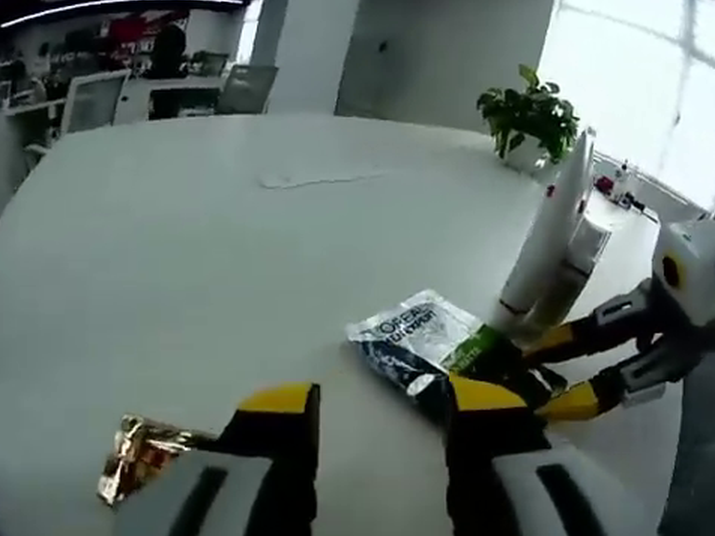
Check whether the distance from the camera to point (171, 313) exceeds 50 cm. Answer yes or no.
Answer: No.
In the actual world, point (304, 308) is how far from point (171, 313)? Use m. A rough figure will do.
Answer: 0.11 m.
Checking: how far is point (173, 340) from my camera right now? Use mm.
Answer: 196 mm.
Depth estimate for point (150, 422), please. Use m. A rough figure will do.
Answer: 0.14 m.
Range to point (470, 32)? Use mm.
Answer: 2054 mm.
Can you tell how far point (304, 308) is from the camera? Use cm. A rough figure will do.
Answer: 25 cm.
